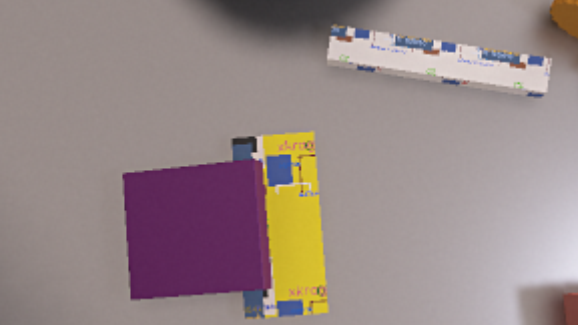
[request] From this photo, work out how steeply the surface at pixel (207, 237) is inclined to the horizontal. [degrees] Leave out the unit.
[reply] 11
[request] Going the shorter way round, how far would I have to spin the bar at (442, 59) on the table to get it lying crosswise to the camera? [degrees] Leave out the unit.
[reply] 9
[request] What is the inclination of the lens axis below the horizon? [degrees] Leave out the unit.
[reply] 82
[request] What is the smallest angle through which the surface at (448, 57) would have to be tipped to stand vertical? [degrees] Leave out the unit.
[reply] 90
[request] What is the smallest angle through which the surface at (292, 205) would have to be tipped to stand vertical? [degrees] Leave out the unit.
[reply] 90
